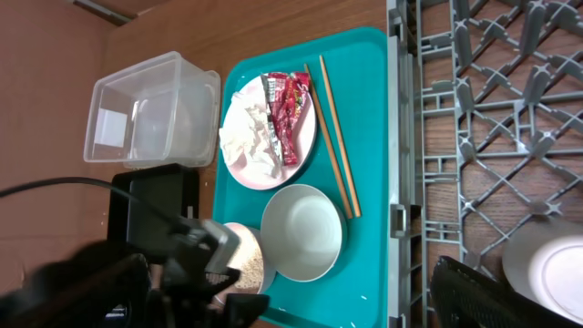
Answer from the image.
Is the white tissue positioned to the left or right of the gripper in this frame?
left

remaining end effector advance to the white tissue? No need to be exact.
39 cm

How far apart are the fingertips and the plate at (x=256, y=181)? No need to be exact.
37 cm

